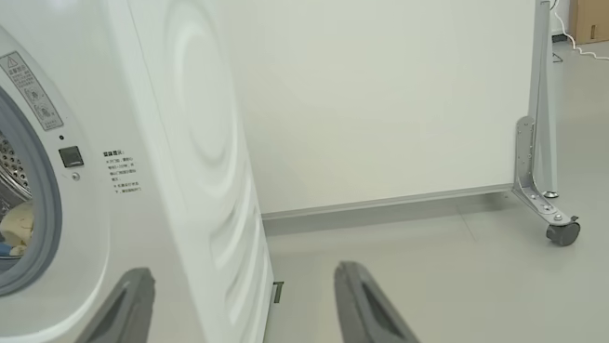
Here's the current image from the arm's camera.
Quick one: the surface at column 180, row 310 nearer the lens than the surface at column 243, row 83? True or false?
true

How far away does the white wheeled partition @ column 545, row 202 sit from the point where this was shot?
approx. 107.2 cm

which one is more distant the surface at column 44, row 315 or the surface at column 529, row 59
the surface at column 529, row 59

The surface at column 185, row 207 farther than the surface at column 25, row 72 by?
approx. 7.7 cm

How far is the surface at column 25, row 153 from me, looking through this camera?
approx. 44.3 cm

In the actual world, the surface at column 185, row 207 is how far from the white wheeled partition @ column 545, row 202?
approx. 87.7 cm

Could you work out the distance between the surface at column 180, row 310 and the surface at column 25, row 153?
approx. 23.7 cm

